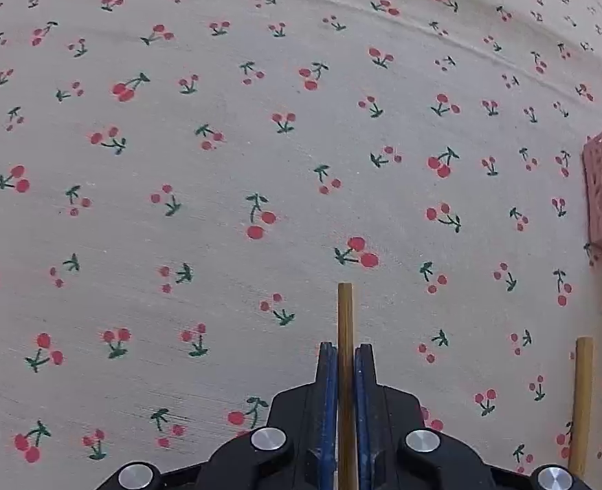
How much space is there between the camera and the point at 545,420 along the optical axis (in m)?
0.162

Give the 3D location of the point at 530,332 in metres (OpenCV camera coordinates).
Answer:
(0.106, 0.041, 0.174)

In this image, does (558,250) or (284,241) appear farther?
(558,250)

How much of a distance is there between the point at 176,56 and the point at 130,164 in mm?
61

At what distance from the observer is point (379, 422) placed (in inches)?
3.06

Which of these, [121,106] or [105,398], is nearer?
[105,398]

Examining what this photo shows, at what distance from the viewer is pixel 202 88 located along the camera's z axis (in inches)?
7.19

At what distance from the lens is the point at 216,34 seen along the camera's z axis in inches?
7.63

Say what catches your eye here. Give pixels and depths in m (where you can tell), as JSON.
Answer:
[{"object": "cherry-print tablecloth", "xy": [212, 149], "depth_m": 0.174}, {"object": "single bamboo chopstick", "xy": [346, 328]}]

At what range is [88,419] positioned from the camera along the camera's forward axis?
0.134 m

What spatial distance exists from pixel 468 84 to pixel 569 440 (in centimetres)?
19.8

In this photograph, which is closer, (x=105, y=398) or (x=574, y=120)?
(x=105, y=398)

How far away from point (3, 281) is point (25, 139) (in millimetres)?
65

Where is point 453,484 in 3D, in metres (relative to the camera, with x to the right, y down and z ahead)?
(0.024, 0.039, 0.058)

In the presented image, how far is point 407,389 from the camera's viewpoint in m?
0.158

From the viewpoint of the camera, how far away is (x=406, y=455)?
0.222ft

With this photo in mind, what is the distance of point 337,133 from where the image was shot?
0.187 meters

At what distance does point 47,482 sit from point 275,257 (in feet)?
0.428
